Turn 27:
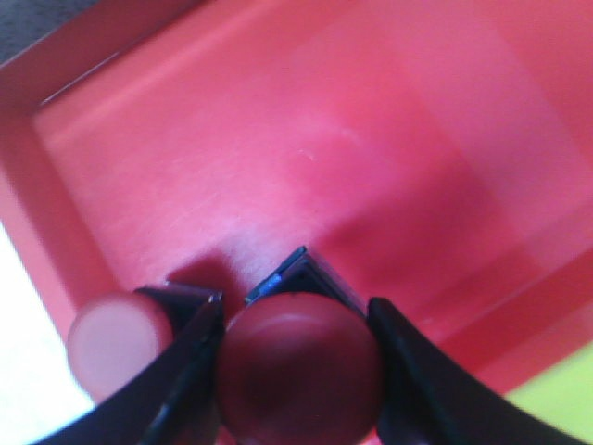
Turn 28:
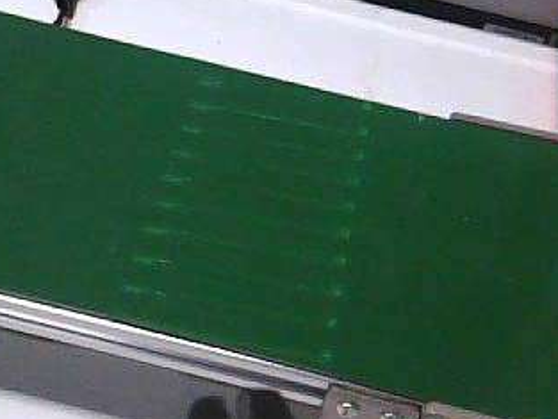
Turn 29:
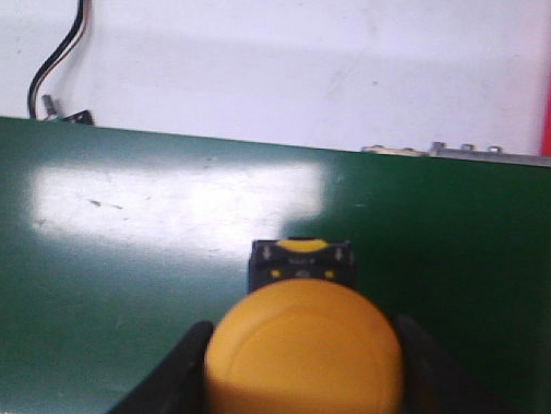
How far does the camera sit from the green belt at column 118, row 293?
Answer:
27.3 centimetres.
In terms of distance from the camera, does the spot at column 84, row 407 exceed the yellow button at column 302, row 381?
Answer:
Yes.
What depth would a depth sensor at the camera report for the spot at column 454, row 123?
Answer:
33.4 centimetres.
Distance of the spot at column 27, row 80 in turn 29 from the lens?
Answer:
35.5 centimetres.
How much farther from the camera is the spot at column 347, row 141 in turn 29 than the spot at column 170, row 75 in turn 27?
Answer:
9.2 centimetres.
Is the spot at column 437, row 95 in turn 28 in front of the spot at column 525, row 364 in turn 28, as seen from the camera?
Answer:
No.
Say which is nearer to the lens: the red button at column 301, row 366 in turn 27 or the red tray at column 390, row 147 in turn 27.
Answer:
The red button.
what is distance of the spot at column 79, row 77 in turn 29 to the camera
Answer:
35.3 centimetres.
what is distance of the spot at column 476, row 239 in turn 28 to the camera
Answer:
36.0 centimetres.
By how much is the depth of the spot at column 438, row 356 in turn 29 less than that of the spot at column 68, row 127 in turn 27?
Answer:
15.8 centimetres.
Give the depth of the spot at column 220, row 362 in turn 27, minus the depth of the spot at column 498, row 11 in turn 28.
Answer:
-47.2 centimetres.
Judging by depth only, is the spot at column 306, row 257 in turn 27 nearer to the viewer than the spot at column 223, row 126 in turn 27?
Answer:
Yes.
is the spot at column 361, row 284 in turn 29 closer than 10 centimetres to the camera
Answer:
No.
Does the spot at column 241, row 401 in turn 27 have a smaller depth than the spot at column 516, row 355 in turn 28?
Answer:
Yes.
